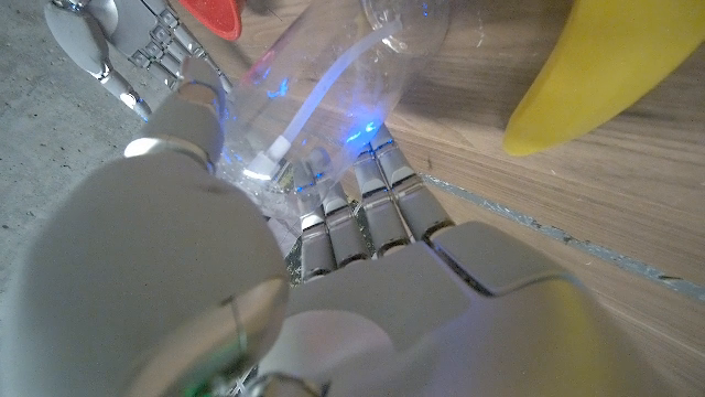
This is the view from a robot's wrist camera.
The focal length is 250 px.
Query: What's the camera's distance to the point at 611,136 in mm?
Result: The point at 611,136 sits about 134 millimeters away.
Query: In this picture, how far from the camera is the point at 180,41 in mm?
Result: Depth: 361 millimeters.
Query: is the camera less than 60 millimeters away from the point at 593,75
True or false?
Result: False.
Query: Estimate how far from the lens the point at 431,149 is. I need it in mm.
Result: Estimated at 256 millimeters.
